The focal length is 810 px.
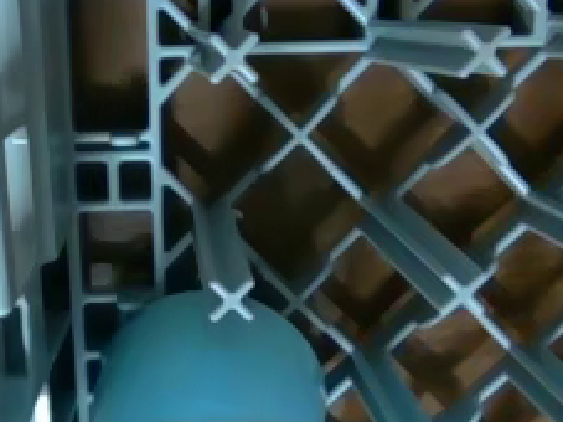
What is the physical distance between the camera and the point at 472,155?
28.0 centimetres

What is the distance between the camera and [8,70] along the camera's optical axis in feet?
0.562

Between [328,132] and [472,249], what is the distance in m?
0.062

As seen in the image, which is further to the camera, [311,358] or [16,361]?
[311,358]

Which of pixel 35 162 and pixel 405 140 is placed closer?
pixel 35 162

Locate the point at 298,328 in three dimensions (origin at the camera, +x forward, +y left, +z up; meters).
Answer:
(0.275, -0.005, -0.040)

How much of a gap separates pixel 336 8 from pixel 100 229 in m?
0.101

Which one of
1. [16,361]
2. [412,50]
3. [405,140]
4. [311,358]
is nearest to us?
[16,361]

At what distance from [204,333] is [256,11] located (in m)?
0.098

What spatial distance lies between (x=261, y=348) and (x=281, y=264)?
0.177 ft

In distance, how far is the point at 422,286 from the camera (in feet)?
0.683

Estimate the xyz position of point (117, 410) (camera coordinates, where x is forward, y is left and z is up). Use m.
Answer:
(0.205, 0.043, -0.052)

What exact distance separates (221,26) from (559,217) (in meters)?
0.115

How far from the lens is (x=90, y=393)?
264 mm

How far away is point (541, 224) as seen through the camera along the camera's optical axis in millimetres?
262

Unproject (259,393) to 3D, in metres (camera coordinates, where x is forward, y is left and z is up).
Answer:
(0.212, 0.006, -0.048)

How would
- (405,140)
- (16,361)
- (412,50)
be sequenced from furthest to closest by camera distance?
(405,140)
(412,50)
(16,361)

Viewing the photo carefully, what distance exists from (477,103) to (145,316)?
0.123 m

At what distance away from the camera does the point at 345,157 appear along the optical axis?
0.903 feet

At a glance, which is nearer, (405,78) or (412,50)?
(412,50)

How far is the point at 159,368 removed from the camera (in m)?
0.216

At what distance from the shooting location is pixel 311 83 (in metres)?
0.261

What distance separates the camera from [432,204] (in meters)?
0.283
